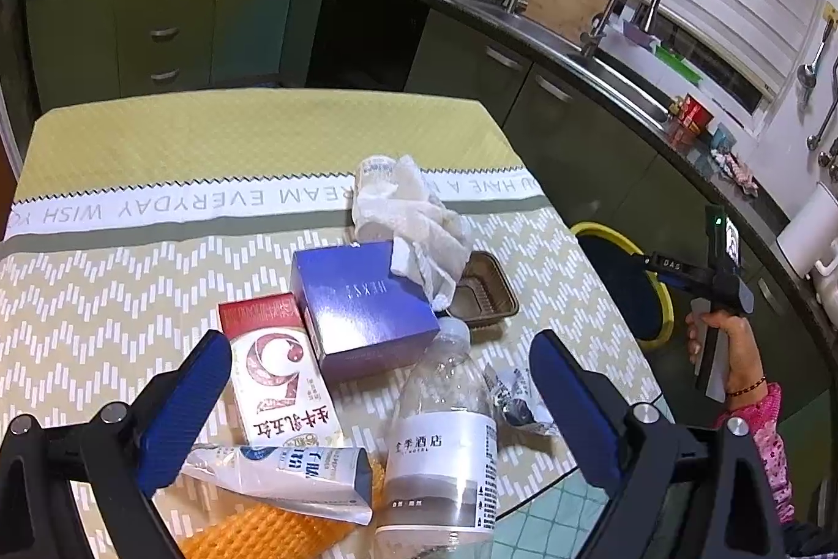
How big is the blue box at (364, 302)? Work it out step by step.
Actual span ≈ 9.0 cm
Edge pixels: (344, 244), (388, 370)
Span in pixels = √((388 − 344)² + (370 − 244)²) = 133 px
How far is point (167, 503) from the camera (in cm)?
15.2
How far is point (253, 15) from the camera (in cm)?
151.7
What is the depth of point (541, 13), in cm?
121.5
